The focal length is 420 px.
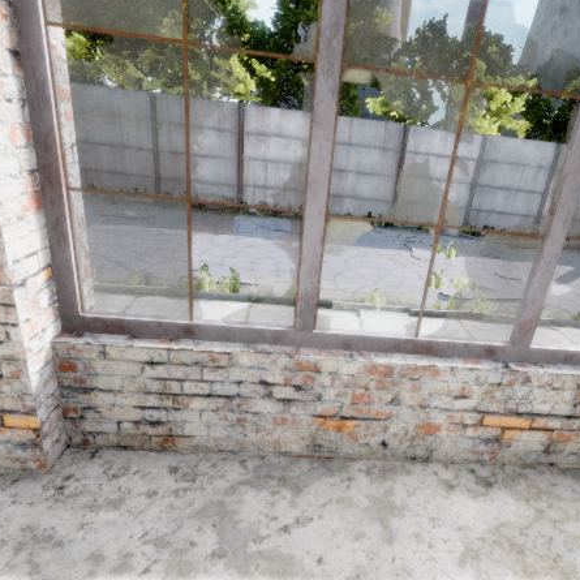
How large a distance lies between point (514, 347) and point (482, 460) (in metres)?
0.77

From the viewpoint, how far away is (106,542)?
6.45ft

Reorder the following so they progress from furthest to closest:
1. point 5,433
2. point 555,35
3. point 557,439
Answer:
point 555,35 > point 557,439 > point 5,433

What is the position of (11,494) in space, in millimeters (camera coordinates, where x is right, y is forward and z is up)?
(-1382, 2210, -1033)

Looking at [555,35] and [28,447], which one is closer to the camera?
[28,447]

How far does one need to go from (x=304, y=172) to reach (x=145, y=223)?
20.5ft

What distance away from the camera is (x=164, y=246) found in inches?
432

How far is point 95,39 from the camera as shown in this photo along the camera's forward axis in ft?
65.6

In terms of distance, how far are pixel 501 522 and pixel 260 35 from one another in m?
19.4

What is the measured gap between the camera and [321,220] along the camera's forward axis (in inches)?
83.9

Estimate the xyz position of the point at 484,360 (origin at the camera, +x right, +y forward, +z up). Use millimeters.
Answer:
(1164, 2360, -421)

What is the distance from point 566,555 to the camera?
6.29ft

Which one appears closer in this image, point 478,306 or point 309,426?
point 309,426

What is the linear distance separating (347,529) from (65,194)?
2.16 metres

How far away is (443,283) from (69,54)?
63.2 ft

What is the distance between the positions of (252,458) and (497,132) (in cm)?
2271

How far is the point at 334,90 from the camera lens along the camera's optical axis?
6.32 ft

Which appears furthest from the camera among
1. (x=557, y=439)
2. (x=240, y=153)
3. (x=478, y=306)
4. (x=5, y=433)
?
(x=240, y=153)

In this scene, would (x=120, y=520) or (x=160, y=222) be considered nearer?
(x=120, y=520)

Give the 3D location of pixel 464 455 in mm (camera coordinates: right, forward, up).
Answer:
(1109, 2486, -1048)

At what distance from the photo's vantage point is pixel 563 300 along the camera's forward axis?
9424 millimetres

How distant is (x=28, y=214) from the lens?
205 cm

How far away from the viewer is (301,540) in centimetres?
199
